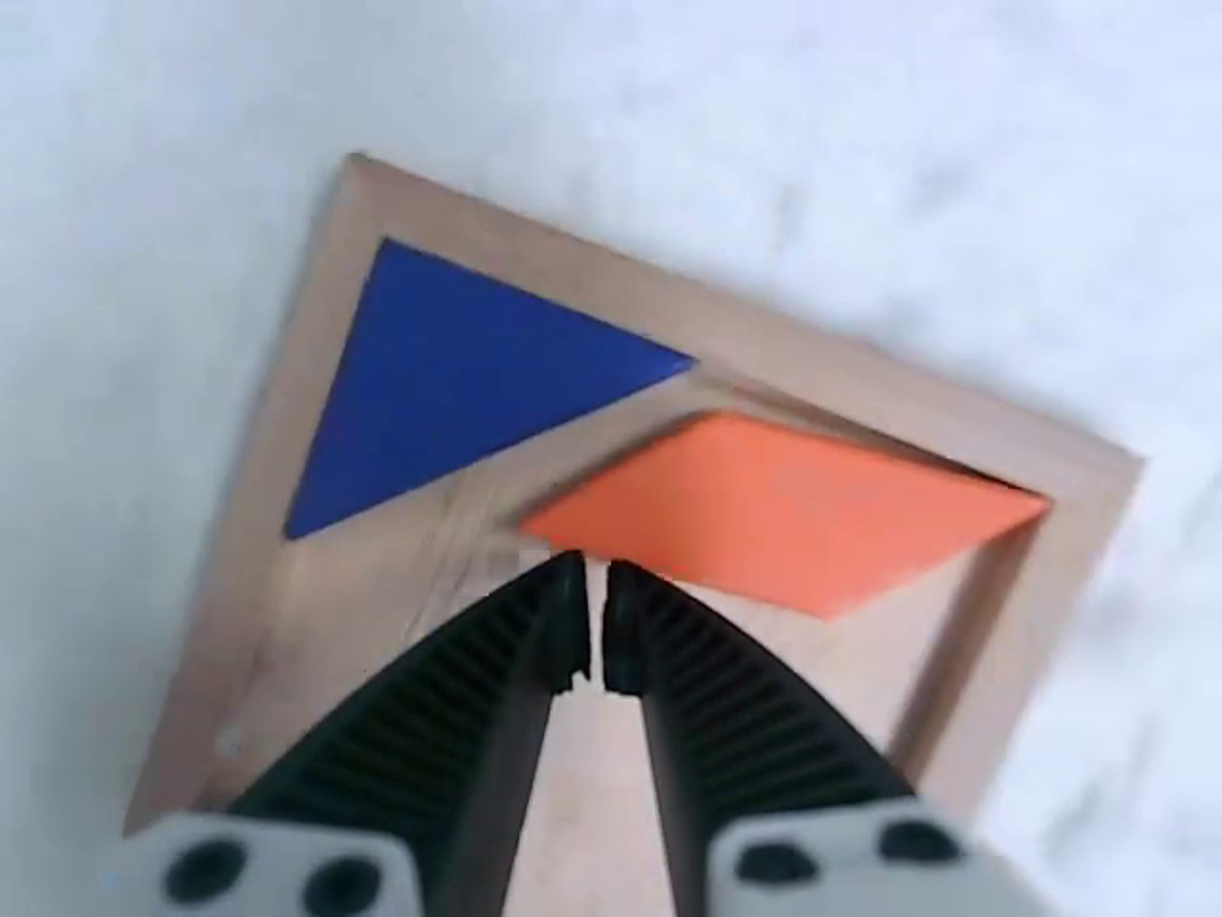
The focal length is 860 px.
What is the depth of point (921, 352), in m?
0.140
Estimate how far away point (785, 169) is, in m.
0.139
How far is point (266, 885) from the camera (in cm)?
7.2
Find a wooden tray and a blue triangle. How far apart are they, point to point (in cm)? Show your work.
Wooden tray: pixel (1070, 526), depth ≈ 14.0 cm
Blue triangle: pixel (449, 373), depth ≈ 14.1 cm
Gap across the image ≈ 10.3 cm
Depth gap = 14.1 - 14.0 = 0.1 cm
Distance = √(gap across the image² + depth gap²) = √(10.3² + 0.1²) = 10.3 cm
